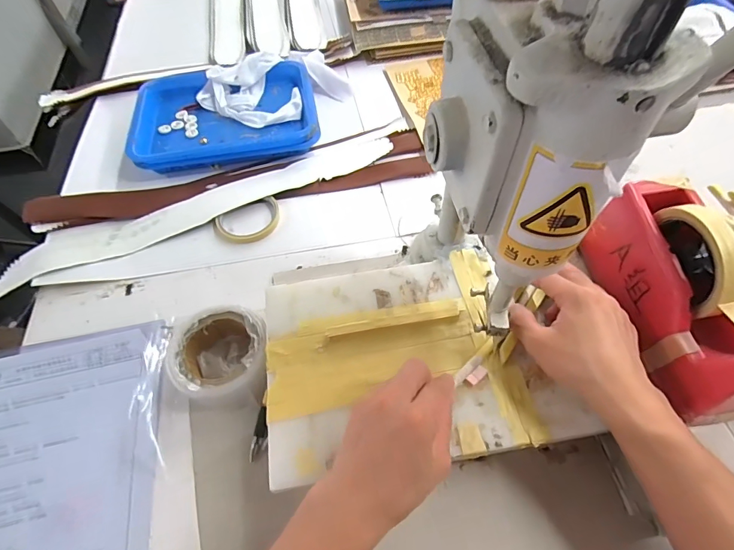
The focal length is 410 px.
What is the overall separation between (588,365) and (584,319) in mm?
36

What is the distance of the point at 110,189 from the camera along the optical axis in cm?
58.9

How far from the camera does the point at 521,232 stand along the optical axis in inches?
9.60

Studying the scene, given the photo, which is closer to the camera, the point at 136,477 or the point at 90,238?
the point at 136,477

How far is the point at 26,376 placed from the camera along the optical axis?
44.4 cm

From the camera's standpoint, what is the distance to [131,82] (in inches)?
28.51

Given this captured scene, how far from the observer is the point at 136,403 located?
419mm

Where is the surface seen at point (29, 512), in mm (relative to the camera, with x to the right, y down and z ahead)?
(-308, 216, 370)

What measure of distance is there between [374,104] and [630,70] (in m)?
0.578

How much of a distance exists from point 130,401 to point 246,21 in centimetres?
74.2

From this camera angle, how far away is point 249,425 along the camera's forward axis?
1.321 feet

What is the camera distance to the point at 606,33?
0.161 metres

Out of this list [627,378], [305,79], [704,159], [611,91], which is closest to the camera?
[611,91]

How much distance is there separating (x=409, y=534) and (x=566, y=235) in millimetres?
292

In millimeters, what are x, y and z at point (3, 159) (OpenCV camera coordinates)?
(-1288, -410, 1439)

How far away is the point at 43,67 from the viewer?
163.8 centimetres

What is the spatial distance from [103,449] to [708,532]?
1.646 feet

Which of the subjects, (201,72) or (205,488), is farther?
(201,72)

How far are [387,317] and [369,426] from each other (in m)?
0.131

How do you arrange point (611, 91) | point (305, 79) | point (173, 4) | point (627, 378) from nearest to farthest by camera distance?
point (611, 91) → point (627, 378) → point (305, 79) → point (173, 4)

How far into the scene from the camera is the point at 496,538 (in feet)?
1.167

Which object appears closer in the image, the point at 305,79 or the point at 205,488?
the point at 205,488

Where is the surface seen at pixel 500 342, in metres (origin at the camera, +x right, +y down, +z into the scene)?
(0.125, 0.063, 0.379)
